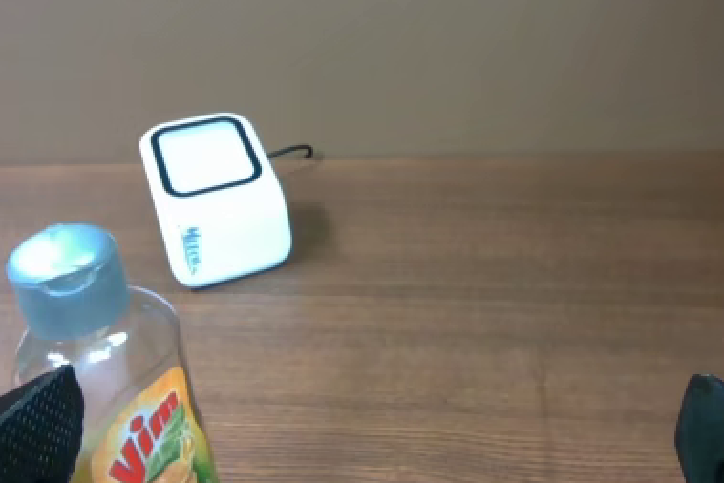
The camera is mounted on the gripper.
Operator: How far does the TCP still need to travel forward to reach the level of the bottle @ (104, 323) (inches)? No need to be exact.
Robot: Around 3 inches
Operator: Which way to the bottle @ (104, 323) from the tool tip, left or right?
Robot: Left
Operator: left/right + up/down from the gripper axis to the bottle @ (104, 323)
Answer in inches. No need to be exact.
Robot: 3 inches left and 2 inches down
